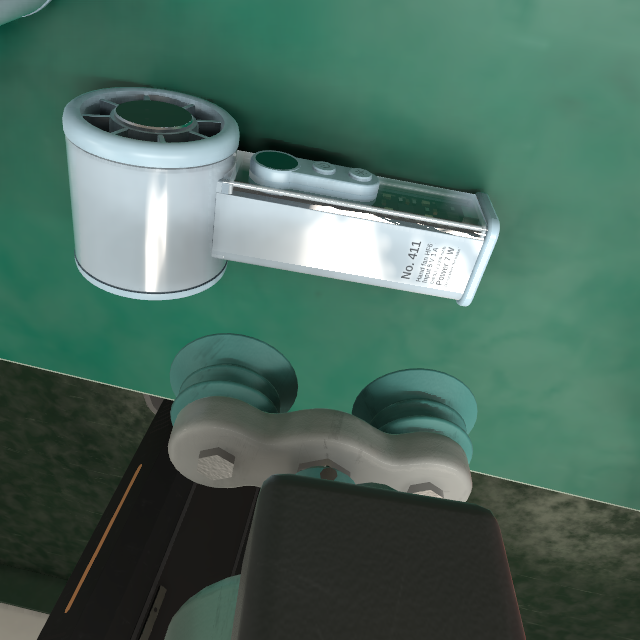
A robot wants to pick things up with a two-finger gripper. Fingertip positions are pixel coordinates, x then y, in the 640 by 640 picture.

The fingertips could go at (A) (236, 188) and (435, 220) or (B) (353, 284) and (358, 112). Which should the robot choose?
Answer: B

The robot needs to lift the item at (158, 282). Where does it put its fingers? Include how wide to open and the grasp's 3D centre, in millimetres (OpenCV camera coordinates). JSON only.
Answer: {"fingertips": [[209, 85], [230, 295]], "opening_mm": 87, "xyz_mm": [-38, -46, 229]}

